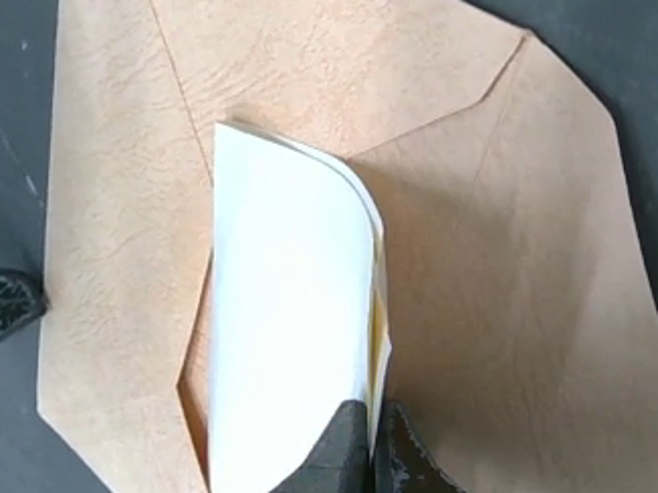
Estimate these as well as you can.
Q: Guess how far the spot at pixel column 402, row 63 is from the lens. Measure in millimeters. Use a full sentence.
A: The camera is separated from the spot at pixel column 402, row 63 by 130mm.
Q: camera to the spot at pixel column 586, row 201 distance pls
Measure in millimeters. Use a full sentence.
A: The camera sees the spot at pixel column 586, row 201 at a depth of 114mm.
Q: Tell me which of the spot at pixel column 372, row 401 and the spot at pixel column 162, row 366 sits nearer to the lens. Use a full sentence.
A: Of the spot at pixel column 372, row 401 and the spot at pixel column 162, row 366, nearest the camera position is the spot at pixel column 372, row 401.
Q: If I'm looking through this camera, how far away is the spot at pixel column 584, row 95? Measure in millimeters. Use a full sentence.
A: The distance from the camera to the spot at pixel column 584, row 95 is 111mm.
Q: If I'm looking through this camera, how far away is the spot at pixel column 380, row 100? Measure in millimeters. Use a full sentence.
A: In this image, the depth of the spot at pixel column 380, row 100 is roughly 134mm.
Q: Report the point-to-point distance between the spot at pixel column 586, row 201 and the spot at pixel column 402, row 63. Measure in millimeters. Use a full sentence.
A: Measured in 3D, the distance from the spot at pixel column 586, row 201 to the spot at pixel column 402, row 63 is 38mm.
